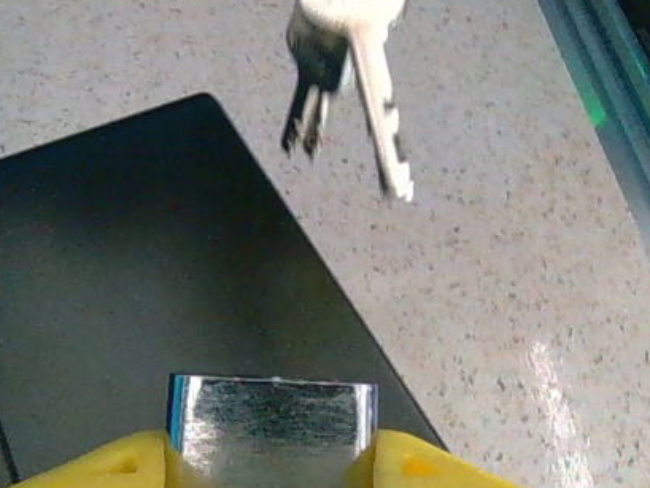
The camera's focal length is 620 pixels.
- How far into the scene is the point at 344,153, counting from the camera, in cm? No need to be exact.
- 37 centimetres.
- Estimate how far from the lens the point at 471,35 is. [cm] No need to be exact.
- Approximately 42 centimetres.
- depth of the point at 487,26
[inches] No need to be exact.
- Around 17 inches.
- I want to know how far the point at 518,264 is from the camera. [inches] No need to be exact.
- 13 inches.
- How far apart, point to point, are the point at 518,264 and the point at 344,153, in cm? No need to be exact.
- Close to 11 centimetres.
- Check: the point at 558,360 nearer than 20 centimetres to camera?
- No
